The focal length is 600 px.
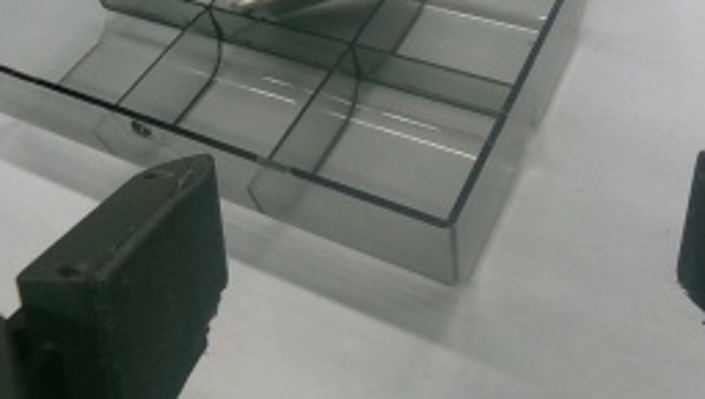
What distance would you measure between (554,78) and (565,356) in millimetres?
97

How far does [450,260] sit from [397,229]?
0.60 inches

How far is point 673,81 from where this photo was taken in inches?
7.78

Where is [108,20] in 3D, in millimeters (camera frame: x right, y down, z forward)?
(-98, -73, 251)

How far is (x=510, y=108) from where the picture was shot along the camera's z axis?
14.6 cm

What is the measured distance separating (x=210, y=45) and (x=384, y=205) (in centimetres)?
12.1

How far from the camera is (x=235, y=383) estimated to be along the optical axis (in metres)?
0.166

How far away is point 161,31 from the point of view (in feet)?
0.804

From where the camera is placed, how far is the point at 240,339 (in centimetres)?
17.3

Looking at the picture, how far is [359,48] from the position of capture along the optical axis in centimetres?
19.4

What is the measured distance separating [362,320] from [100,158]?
11.6 cm

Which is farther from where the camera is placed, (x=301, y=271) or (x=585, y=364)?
(x=301, y=271)

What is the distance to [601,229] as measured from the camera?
0.563ft

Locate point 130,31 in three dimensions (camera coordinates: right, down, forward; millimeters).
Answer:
(-88, -68, 249)

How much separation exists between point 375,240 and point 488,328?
0.132ft

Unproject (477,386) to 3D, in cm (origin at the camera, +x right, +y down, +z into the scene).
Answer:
(3.3, 4.9, 15.4)

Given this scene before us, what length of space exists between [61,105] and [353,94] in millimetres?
89

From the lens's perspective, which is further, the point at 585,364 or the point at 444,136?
the point at 444,136

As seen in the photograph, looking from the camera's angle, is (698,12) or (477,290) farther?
(698,12)

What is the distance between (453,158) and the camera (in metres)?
0.193

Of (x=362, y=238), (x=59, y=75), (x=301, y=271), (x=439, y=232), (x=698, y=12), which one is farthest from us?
(x=59, y=75)

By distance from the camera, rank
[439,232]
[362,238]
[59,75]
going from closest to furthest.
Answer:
[439,232], [362,238], [59,75]

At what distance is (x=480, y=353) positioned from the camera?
0.520 ft
